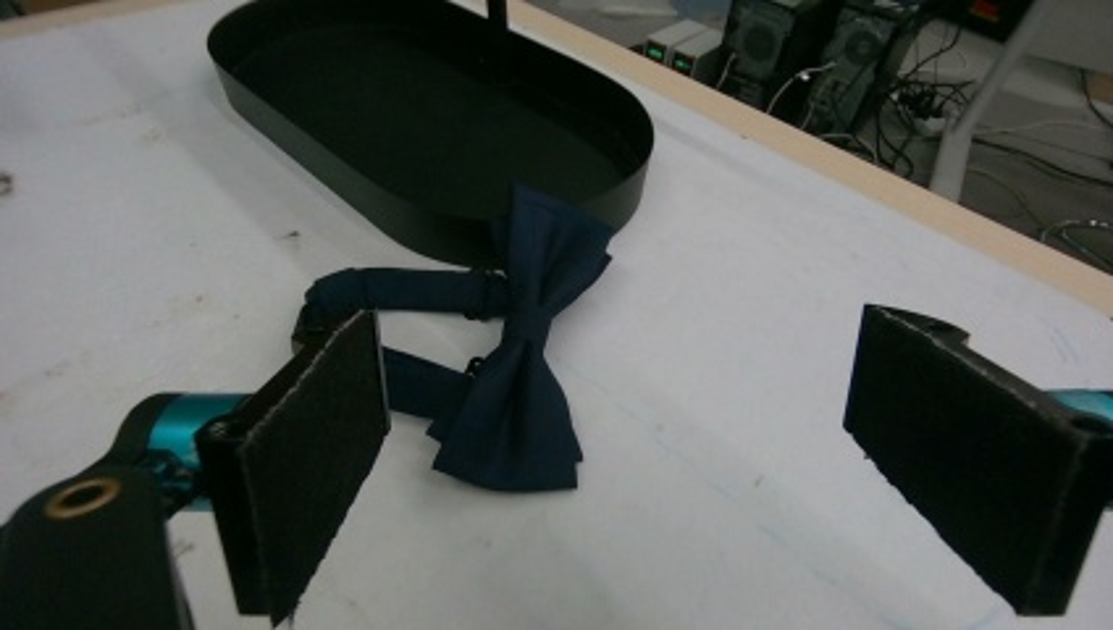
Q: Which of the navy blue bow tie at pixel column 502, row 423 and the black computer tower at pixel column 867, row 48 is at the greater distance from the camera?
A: The black computer tower.
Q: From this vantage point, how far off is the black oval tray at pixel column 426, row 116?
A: Approx. 34.4 cm.
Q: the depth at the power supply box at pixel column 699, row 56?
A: Approx. 155.4 cm.
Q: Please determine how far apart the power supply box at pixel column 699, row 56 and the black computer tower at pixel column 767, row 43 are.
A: Approx. 23.9 cm.
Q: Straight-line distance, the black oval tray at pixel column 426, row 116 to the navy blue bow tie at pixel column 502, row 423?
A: Approx. 22.4 cm.
